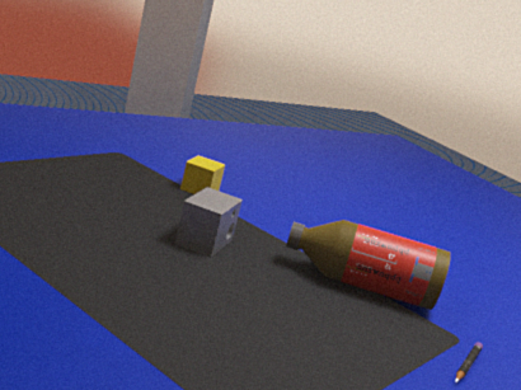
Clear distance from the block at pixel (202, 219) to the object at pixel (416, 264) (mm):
64
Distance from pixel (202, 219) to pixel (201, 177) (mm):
180
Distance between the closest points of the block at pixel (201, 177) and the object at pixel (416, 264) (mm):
164
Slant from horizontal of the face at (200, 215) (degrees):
89
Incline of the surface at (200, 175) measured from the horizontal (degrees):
90
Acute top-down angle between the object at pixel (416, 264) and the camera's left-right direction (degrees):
12
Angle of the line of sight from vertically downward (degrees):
71
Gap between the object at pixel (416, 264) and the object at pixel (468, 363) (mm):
58
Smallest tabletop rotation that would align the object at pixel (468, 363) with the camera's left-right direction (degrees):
61
